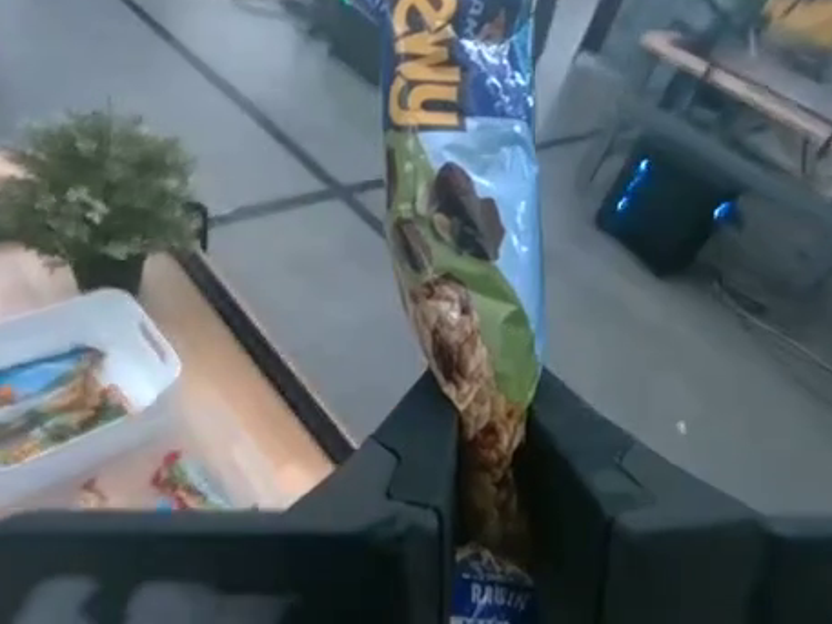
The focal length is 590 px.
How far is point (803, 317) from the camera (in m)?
2.998
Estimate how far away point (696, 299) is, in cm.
287.6
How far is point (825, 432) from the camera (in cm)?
236.5
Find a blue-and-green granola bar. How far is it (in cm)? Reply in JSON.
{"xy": [463, 186], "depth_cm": 8.3}
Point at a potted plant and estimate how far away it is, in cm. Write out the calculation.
Location: (101, 186)
Edge pixels: (62, 257), (144, 127)
Size in pixels = √((144 − 62)² + (257 − 127)²) = 154 px
Actual size ≈ 15.2 cm
Depth = focal length × actual size / size in pixels = 590 × 15.2 / 154 = 58.2 cm
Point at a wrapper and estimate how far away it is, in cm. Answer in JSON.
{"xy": [494, 595], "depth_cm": 8.3}
